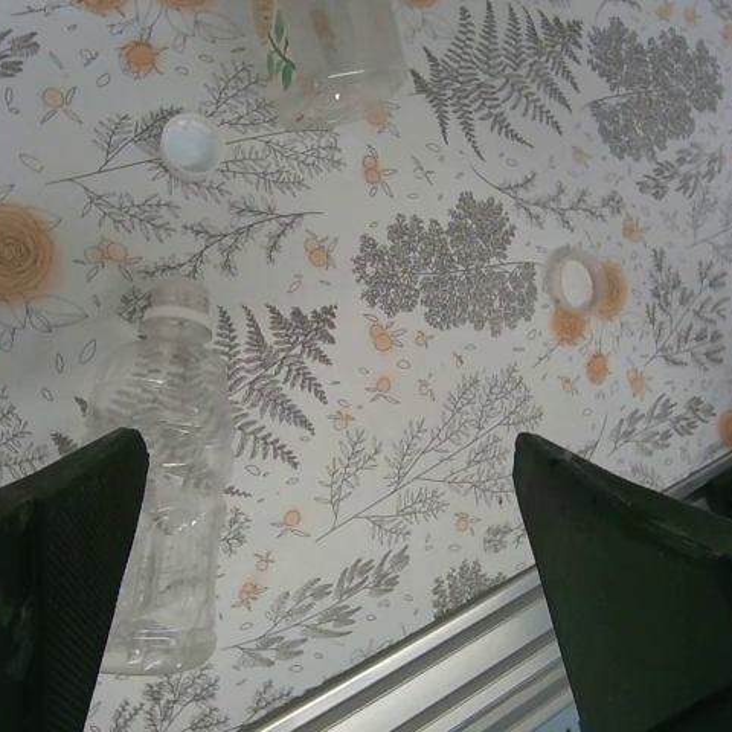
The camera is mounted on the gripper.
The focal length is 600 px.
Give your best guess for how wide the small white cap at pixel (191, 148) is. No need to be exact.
About 3cm, judging by the image.

